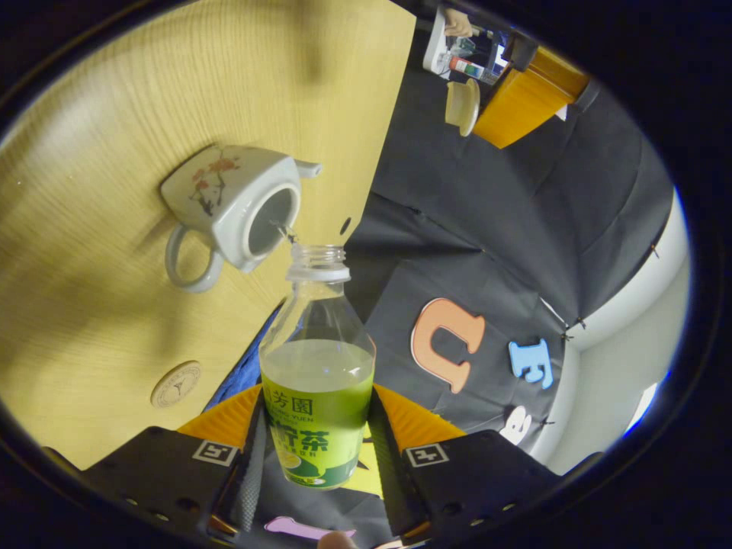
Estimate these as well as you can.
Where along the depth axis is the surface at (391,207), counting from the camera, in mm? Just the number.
1030
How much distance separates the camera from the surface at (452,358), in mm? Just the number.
782
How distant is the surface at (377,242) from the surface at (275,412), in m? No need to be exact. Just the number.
0.87
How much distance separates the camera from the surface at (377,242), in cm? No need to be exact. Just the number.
94
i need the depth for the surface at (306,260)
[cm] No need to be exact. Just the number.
11
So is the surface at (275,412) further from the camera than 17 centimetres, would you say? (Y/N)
N.
